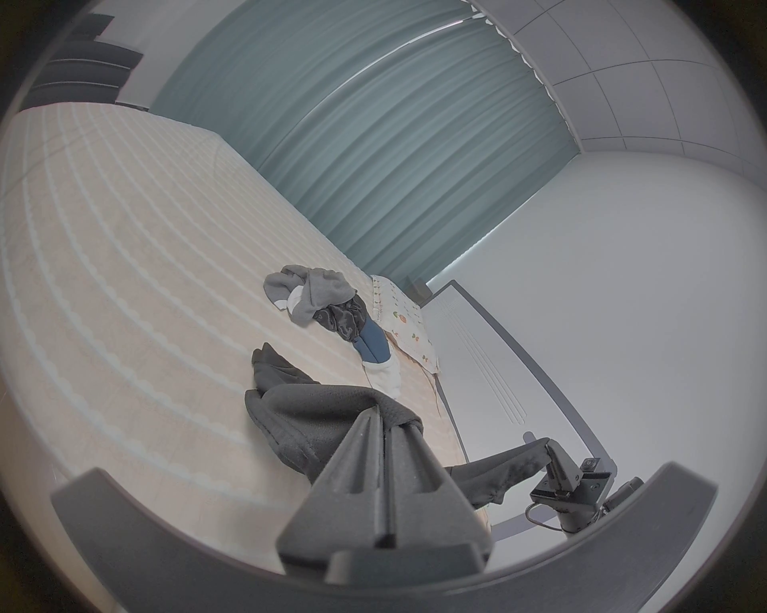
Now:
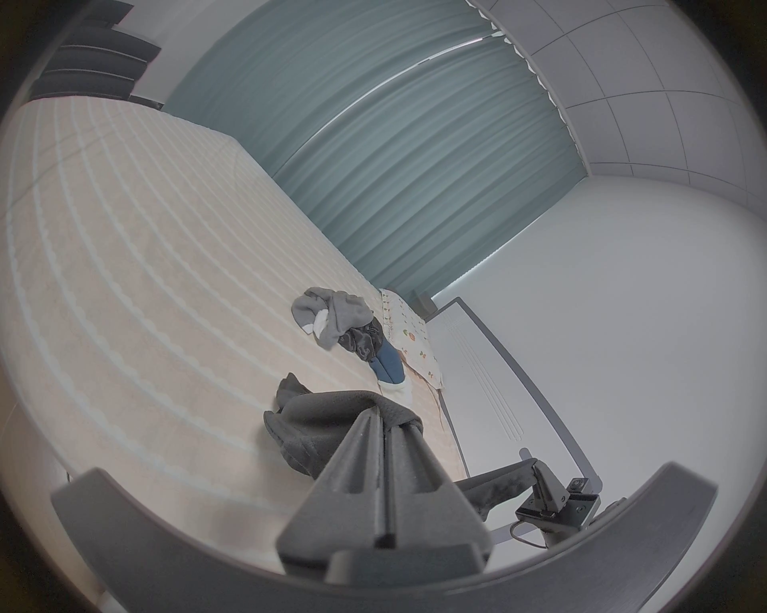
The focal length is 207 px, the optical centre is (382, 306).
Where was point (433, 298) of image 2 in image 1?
[428, 284]
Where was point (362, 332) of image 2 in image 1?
[343, 309]
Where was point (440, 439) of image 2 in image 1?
[436, 426]
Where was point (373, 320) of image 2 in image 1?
[354, 297]
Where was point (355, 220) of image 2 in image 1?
[343, 208]
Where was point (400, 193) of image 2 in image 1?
[387, 177]
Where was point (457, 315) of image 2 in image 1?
[453, 299]
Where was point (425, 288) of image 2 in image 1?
[419, 274]
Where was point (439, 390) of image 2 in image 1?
[435, 375]
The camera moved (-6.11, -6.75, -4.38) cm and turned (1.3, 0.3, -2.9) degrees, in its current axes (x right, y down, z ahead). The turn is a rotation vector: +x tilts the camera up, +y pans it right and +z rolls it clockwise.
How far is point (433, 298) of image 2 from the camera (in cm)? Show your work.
Same point in image 1: (428, 284)
Lens distortion: small
With the camera's turn undone = (428, 284) rotated by (-1.3, -0.3, 2.9) degrees = (428, 291)
Shift in y = 291 - 298 = -7 px, too small to triangulate
Estimated depth ~ 188.3 cm
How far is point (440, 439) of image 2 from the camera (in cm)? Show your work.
Same point in image 1: (436, 426)
Lens distortion: too large to triangulate
Estimated depth ~ 74.9 cm
